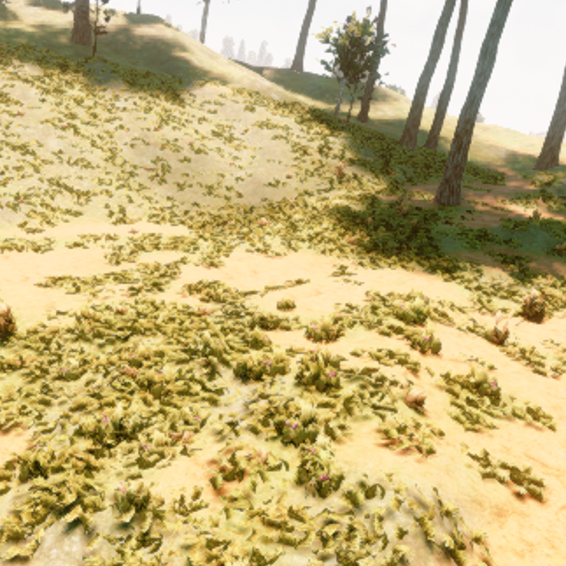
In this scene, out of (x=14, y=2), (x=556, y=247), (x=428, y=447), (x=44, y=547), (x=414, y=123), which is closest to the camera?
(x=44, y=547)

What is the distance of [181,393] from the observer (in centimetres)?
994

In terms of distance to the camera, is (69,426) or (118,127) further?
(118,127)

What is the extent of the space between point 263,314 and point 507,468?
20.4ft

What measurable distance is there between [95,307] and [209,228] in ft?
30.3

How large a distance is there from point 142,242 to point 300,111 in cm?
1910

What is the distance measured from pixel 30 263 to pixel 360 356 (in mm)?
12269

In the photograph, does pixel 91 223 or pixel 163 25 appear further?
pixel 163 25

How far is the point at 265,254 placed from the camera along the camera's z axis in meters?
19.0

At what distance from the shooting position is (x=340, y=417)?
8556 mm

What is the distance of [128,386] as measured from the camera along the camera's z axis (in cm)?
1014

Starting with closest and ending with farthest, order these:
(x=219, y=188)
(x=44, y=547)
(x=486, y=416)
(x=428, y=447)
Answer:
(x=44, y=547) < (x=428, y=447) < (x=486, y=416) < (x=219, y=188)

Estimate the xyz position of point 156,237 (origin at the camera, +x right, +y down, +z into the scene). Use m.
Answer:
(-4.83, -1.60, 21.44)

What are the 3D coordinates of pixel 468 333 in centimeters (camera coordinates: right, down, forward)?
(435, 129, 1360)

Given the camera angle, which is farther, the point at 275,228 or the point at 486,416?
the point at 275,228

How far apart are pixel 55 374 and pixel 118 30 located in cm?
3807

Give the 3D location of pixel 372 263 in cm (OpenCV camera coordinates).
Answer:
(281, -48, 1862)

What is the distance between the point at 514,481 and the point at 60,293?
11.8 metres

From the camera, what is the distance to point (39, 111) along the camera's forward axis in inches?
1108

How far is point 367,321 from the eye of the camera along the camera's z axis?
41.8 feet

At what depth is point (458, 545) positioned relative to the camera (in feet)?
21.2

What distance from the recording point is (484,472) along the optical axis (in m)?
7.95

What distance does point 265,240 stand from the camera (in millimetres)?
20015
